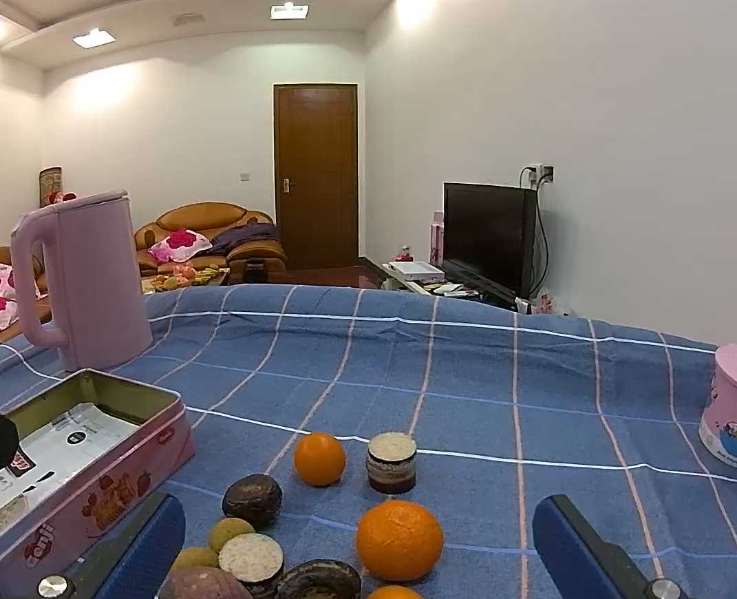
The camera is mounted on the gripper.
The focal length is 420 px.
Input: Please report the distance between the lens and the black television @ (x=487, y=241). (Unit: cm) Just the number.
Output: 187.4
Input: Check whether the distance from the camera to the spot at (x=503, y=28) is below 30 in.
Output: no
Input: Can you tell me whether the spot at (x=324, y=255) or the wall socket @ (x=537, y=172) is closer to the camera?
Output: wall socket @ (x=537, y=172)
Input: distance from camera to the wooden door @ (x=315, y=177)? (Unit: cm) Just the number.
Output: 439.0
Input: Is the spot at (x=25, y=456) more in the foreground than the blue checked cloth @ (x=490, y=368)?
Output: yes
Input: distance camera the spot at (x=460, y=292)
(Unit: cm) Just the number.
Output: 197.2
